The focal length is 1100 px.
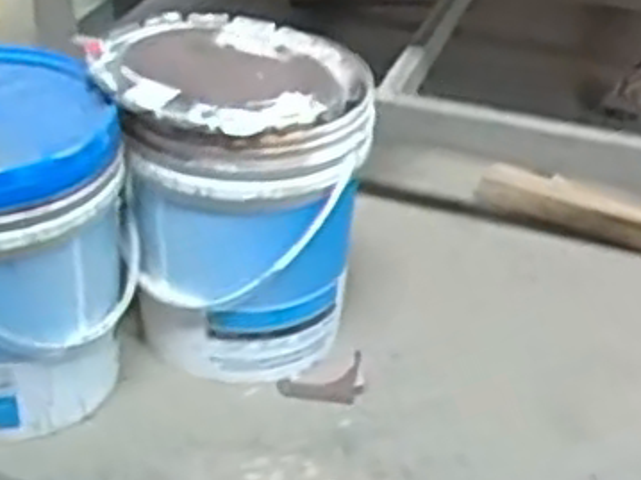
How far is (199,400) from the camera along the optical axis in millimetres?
1417

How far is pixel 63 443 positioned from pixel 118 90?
43.9 cm

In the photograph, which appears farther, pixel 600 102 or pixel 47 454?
pixel 600 102

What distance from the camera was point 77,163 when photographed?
45.59 inches

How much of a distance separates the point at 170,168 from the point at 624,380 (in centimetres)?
69.3

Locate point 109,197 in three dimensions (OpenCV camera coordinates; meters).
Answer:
(-0.236, -0.048, 1.221)

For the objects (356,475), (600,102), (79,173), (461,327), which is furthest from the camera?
(600,102)

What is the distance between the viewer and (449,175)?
6.303 feet

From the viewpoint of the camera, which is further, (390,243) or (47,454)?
(390,243)

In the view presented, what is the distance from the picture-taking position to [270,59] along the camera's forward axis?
1.371m

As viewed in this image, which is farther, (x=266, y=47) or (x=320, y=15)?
(x=320, y=15)

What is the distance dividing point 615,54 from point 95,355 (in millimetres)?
1352

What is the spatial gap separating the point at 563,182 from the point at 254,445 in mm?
733

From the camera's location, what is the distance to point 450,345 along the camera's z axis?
5.021 ft

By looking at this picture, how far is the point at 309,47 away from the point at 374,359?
0.419 metres

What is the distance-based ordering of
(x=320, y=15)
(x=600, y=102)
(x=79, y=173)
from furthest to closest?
(x=320, y=15), (x=600, y=102), (x=79, y=173)

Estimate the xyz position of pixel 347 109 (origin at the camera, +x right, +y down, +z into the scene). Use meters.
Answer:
(0.031, -0.152, 1.288)

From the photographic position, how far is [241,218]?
1.270 meters

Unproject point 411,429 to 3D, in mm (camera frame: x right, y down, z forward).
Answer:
(112, 234, 1368)

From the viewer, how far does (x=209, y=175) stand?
1.241 m

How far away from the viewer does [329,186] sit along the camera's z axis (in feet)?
4.153

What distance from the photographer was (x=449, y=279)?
165.6cm

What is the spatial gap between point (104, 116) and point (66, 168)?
0.359 ft
